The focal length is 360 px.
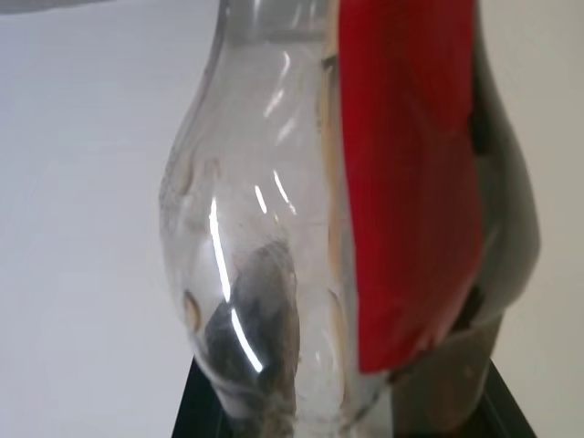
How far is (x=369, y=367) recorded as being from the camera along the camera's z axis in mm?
72

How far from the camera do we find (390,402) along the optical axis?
0.07m

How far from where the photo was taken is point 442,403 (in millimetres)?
61

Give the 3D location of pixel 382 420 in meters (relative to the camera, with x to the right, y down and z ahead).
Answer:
(0.016, 0.036, 0.066)

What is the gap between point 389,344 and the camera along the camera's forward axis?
0.263 ft

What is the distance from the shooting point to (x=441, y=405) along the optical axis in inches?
2.37

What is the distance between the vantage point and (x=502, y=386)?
2.47 inches

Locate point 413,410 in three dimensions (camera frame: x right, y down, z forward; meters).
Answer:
(0.021, 0.033, 0.062)

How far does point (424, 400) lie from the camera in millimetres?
62

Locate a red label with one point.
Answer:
[411,182]

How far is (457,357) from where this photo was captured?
0.230 feet
